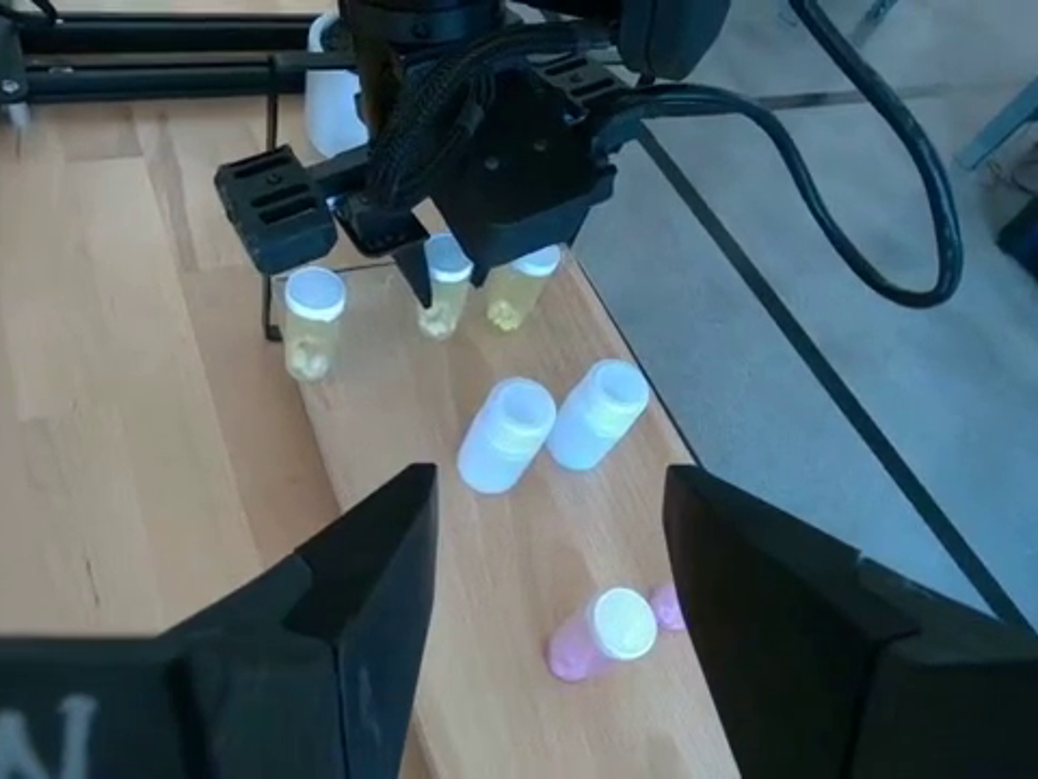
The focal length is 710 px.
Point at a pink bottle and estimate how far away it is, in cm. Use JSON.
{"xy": [604, 637], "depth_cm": 26.6}
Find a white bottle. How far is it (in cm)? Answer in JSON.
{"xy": [608, 399], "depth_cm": 33.2}
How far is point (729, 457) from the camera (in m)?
1.55
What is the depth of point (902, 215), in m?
2.30
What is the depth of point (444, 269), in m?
0.35
